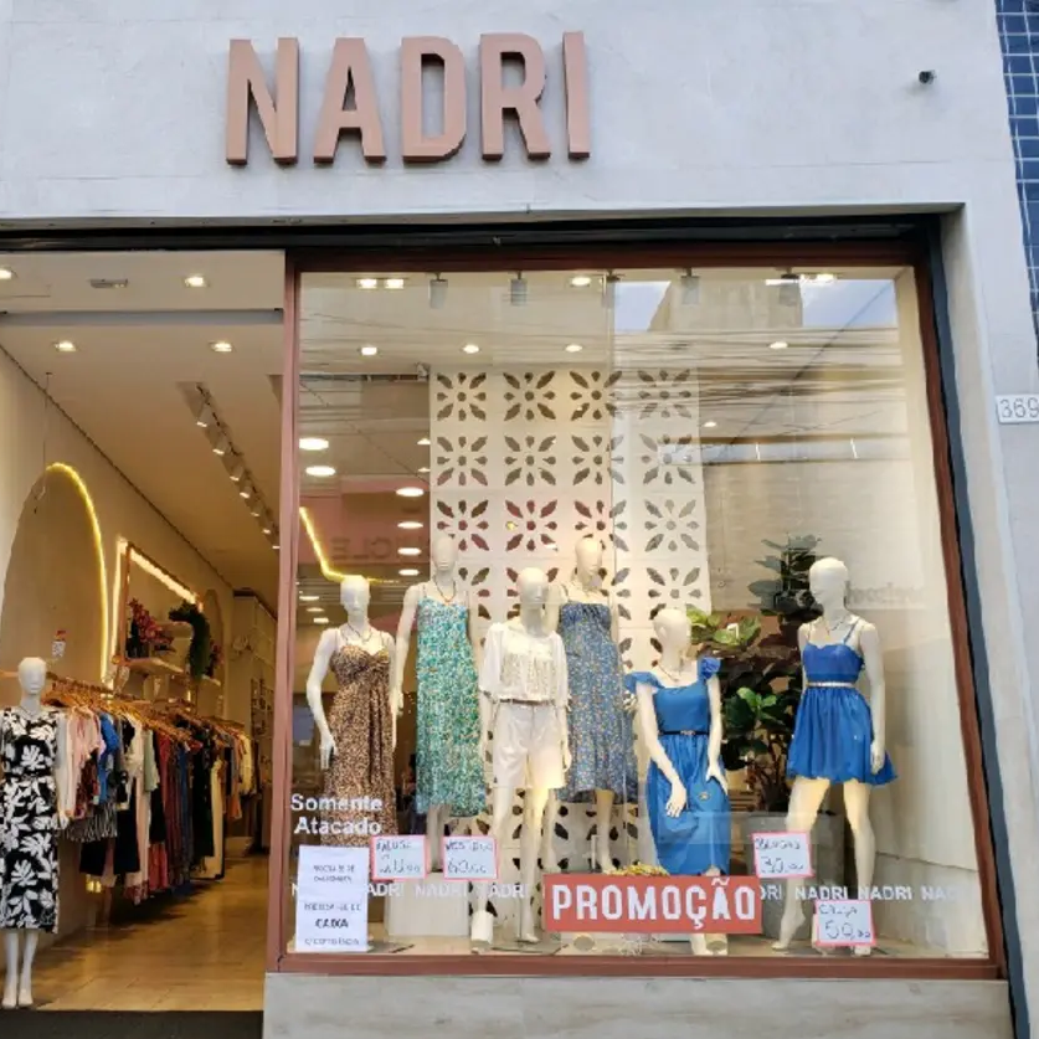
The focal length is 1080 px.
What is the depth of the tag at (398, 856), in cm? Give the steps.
Endpoints: (370, 858), (427, 858)
Actual size ≈ 23.9 cm
Apparent size = 427 - 370 = 57 px
Depth = focal length × actual size / apparent size = 1080 × 23.9 / 57 = 452.8 cm
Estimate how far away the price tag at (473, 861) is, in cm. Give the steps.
Endpoints: (442, 858), (496, 858)
Actual size ≈ 22.9 cm
Apparent size = 496 - 442 = 54 px
Depth = focal length × actual size / apparent size = 1080 × 22.9 / 54 = 458.0 cm
